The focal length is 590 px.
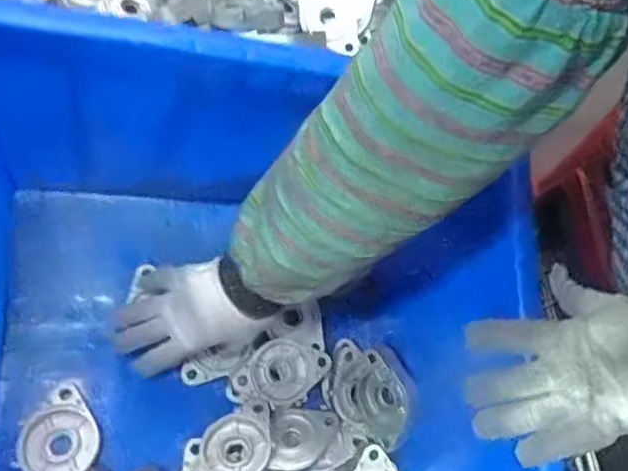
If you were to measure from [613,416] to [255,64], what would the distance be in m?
0.321

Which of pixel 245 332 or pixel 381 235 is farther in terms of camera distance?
pixel 245 332

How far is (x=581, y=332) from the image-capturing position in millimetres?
380

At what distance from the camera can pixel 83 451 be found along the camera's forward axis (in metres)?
0.525

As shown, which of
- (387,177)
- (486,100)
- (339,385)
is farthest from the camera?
(339,385)

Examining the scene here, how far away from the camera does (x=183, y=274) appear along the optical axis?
1.701 feet

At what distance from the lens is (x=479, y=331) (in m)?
0.410

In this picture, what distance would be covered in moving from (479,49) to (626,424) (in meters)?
0.256

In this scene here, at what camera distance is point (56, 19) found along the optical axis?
355 millimetres

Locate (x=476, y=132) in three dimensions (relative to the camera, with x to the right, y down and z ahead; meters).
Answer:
(0.079, -0.050, 0.286)

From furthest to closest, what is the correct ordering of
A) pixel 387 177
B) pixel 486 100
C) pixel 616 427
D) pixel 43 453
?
pixel 43 453, pixel 616 427, pixel 387 177, pixel 486 100

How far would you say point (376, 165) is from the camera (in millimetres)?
322

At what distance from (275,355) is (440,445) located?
0.190m

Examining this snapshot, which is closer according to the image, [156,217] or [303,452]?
[303,452]

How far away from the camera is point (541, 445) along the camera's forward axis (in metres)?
0.378

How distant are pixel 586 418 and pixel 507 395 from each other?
50 mm

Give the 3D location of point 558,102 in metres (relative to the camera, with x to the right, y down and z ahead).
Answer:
(0.113, -0.061, 0.269)

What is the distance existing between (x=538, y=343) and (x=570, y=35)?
22.2cm

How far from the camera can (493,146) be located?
290 mm

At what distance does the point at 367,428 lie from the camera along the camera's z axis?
589 mm

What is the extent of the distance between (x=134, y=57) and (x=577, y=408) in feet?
1.196

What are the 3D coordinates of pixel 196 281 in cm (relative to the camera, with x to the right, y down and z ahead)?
(-10.1, 4.0, 51.5)

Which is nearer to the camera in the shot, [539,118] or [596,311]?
[539,118]
